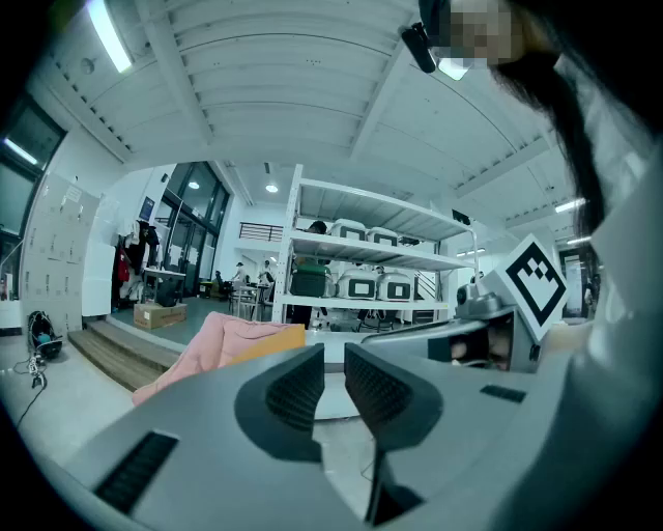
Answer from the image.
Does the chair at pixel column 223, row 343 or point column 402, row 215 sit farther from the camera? point column 402, row 215
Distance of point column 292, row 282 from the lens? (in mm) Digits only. 1113
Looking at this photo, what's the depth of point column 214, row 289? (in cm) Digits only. 464.8
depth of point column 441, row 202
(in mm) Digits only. 1959
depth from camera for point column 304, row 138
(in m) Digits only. 1.594
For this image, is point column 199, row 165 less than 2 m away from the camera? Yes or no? No
